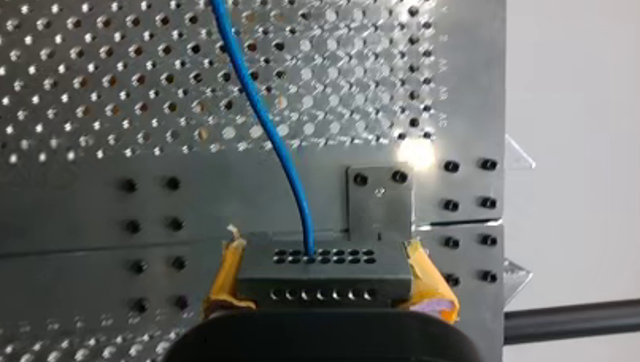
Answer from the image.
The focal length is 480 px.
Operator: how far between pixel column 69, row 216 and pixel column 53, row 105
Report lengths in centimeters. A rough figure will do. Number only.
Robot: 8
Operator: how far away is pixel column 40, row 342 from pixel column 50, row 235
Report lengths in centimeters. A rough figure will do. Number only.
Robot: 8
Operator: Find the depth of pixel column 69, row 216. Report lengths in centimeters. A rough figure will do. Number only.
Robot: 35
